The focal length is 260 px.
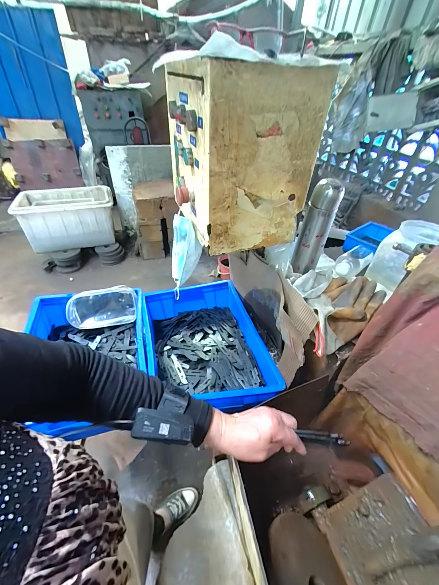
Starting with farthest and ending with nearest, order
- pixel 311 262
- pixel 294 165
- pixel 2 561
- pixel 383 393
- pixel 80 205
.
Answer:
pixel 80 205
pixel 311 262
pixel 294 165
pixel 383 393
pixel 2 561

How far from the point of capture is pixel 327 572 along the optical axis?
0.402m

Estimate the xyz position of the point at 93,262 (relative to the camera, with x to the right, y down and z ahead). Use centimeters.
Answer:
(-106.9, -25.0, 219.5)

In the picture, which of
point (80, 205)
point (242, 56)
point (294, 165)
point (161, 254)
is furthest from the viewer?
point (161, 254)

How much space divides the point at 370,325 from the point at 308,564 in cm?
38.5

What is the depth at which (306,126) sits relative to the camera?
41.6 centimetres

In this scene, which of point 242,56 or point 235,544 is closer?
point 242,56

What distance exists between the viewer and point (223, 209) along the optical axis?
18.02 inches

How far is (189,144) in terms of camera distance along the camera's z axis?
18.80 inches

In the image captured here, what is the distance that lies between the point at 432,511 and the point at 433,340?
21.5 centimetres

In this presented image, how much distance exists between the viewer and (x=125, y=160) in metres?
2.047

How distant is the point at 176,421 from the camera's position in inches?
12.31

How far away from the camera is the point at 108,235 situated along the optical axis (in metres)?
2.132

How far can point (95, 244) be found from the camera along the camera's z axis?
2138 mm

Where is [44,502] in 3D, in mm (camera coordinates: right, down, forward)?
(-120, 144, 178)

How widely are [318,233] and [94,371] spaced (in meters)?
0.530

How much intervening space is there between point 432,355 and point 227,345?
48.1cm

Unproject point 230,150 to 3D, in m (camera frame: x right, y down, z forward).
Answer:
(0.017, -0.216, 0.394)

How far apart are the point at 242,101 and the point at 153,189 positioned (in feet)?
5.939

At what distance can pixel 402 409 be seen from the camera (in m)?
0.368

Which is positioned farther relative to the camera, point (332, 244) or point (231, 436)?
point (332, 244)

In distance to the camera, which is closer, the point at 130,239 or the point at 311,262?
the point at 311,262

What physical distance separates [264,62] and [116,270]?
6.655 ft
